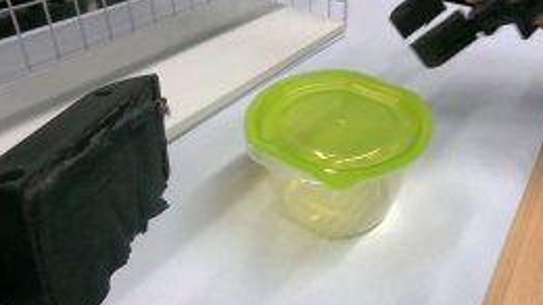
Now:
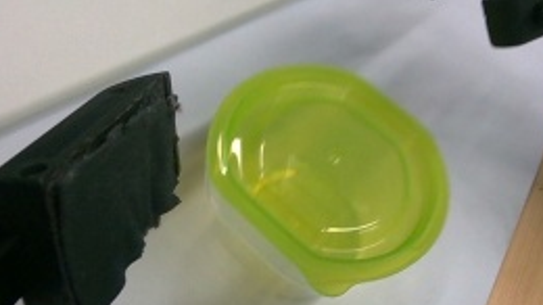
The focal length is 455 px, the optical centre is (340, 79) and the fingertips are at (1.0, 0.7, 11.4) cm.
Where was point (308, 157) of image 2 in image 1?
[320, 125]
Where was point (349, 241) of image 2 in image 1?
[361, 161]
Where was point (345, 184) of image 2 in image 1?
[352, 134]
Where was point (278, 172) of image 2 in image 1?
[300, 138]
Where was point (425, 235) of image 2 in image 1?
[416, 144]
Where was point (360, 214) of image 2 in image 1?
[366, 147]
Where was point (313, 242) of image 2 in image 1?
[330, 164]
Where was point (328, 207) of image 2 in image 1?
[340, 148]
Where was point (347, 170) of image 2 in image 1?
[352, 126]
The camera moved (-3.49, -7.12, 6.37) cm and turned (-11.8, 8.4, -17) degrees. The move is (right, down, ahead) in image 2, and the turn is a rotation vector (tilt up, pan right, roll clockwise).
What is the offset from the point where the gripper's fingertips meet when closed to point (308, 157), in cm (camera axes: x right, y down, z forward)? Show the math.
Match in image 1: (320, 125)
Lens distortion: small
Without the rotation = (320, 125) rotated by (11.8, -8.4, 17) degrees = (254, 14)
Disparity in y = 14 - 157 = -143 px
Pixels from centre = 14 - 79 = -65 px
Depth = (focal length * move down - pixels from centre * move ahead) / disparity = (455 * (-7.12) - (-65) * 6.37) / (-143) = (-3239.6 - (-414.05)) / (-143) = -2825.55 / (-143) = 19.8 cm
Right of the camera = (x - centre x) * depth / focal length = (308 - 340) * 19.8 / 455 = -1.4 cm
Down from the camera = (y - centre y) * depth / focal length = (157 - 79) * 19.8 / 455 = 3.4 cm
Offset = (right, down, depth) - fingertips = (-1.4, 3.4, 19.8) - (1.0, 0.7, 11.4) = (-2.4, 2.7, 8.4) cm
Between the fingers? no
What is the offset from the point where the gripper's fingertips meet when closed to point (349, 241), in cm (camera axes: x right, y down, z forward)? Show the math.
Match in image 1: (361, 161)
Lens distortion: small
Without the rotation = (361, 161) rotated by (11.8, -8.4, 17) degrees = (284, 61)
Disparity in y = 61 - 241 = -180 px
Pixels from centre = 61 - 79 = -18 px
Depth = (focal length * move down - pixels from centre * move ahead) / disparity = (455 * (-7.12) - (-18) * 6.37) / (-180) = (-3239.6 - (-114.66)) / (-180) = -3124.94 / (-180) = 17.4 cm
Right of the camera = (x - centre x) * depth / focal length = (349 - 340) * 17.4 / 455 = 0.3 cm
Down from the camera = (y - centre y) * depth / focal length = (241 - 79) * 17.4 / 455 = 6.2 cm
Offset = (right, down, depth) - fingertips = (0.3, 6.2, 17.4) - (1.0, 0.7, 11.4) = (-0.7, 5.5, 6.0) cm
Between the fingers? no
